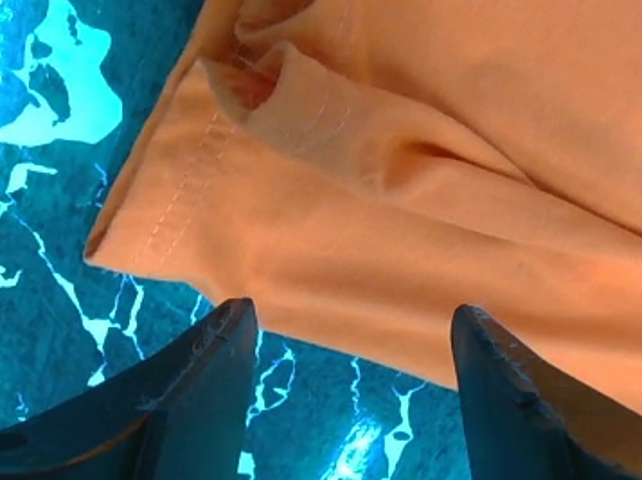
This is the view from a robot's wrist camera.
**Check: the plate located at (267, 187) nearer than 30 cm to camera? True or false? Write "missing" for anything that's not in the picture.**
missing

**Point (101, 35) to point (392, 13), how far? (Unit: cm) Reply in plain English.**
Between point (101, 35) and point (392, 13), the distance is 7.1 cm.

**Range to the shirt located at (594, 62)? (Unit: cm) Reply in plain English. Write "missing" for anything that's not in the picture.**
The shirt located at (594, 62) appears at a camera distance of 18.9 cm.

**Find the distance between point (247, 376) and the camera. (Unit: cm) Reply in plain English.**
From where the picture was taken, point (247, 376) is about 14.2 cm away.

